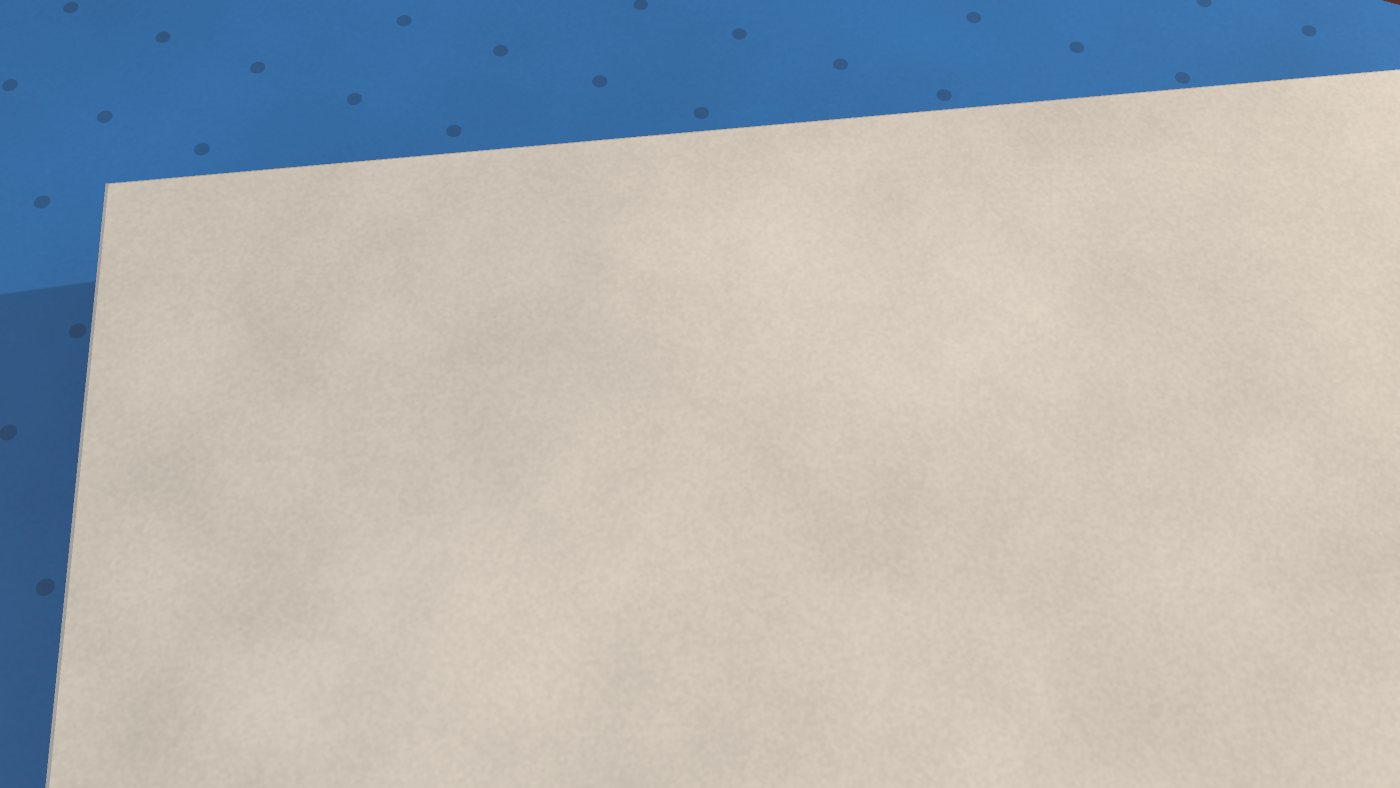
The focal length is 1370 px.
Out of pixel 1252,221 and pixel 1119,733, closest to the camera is pixel 1119,733.
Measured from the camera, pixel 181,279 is 8 inches away.
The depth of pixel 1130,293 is 8 inches.
